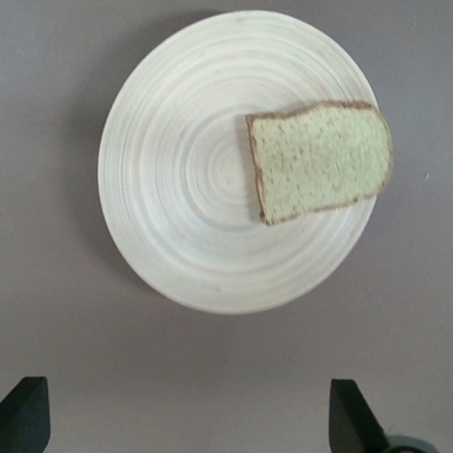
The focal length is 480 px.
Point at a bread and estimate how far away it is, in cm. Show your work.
Location: (319, 159)
Edges: (255, 171), (392, 147)
Size in the image = √((392 − 255)² + (171 − 147)²) = 139 px
Actual size ≈ 14.4 cm
Distance from the camera = focal length × actual size ÷ size in the image = 480 × 14.4 ÷ 139 = 49.7 cm
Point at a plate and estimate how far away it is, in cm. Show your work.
Location: (180, 185)
Edges: (234, 314), (238, 11)
Size in the image = √((238 − 234)² + (314 − 11)²) = 303 px
Actual size ≈ 30.4 cm
Distance from the camera = focal length × actual size ÷ size in the image = 480 × 30.4 ÷ 303 = 48.2 cm
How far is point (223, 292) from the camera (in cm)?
52.0
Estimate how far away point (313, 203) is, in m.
0.51
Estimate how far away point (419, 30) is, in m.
0.54
